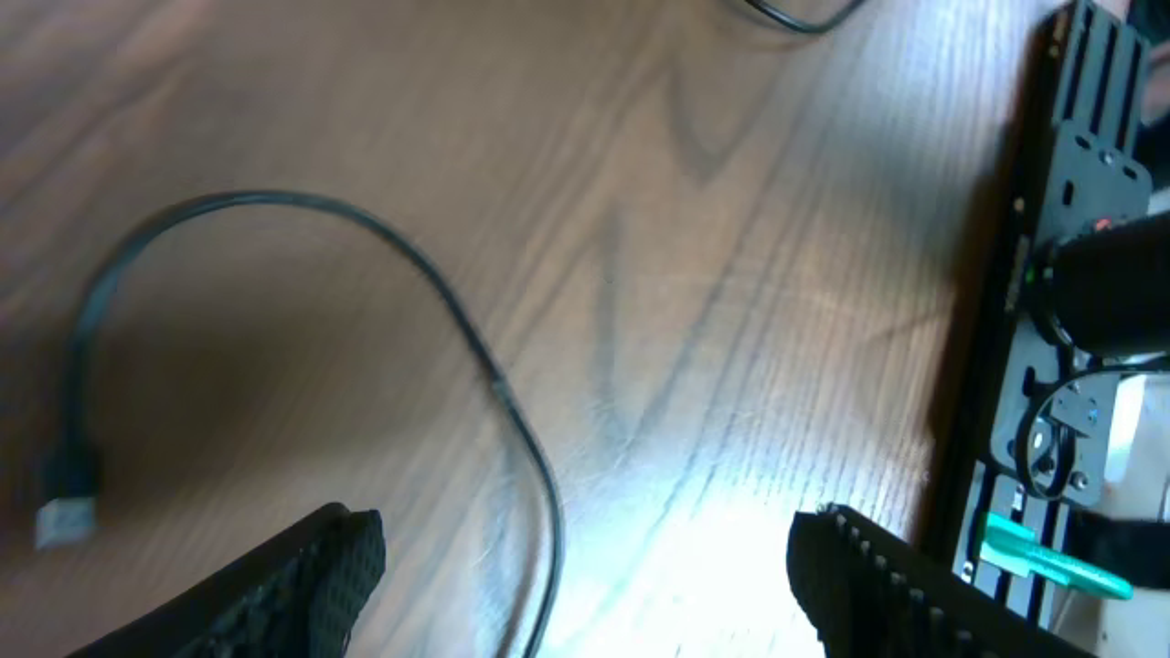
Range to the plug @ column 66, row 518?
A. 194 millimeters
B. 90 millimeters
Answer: A.
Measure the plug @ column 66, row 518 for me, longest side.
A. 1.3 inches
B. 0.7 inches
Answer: A.
